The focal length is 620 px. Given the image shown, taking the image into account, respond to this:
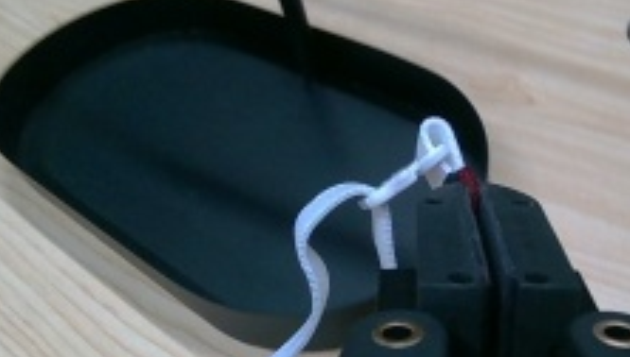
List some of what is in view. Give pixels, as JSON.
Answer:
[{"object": "strap", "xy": [319, 259]}]

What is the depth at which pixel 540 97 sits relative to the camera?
31.8cm

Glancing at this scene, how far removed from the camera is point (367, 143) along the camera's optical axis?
0.319m

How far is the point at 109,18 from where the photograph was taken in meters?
0.421

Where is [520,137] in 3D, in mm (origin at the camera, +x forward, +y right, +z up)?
(301, 104, 21)

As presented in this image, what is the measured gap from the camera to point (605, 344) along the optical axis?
0.209 feet

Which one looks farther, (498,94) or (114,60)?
(114,60)

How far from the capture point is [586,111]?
303mm

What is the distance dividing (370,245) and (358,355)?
208 millimetres

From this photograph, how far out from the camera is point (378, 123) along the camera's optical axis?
327 millimetres

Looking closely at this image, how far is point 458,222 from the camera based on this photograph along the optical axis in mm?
93

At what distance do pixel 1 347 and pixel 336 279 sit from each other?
0.147 m

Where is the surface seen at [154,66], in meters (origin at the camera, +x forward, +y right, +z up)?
(0.411, -0.097, 0.069)

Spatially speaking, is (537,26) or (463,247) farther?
(537,26)

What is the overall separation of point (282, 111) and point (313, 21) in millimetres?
93

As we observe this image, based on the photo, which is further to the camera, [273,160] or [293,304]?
[273,160]

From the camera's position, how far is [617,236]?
24.7cm

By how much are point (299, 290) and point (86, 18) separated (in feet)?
0.811
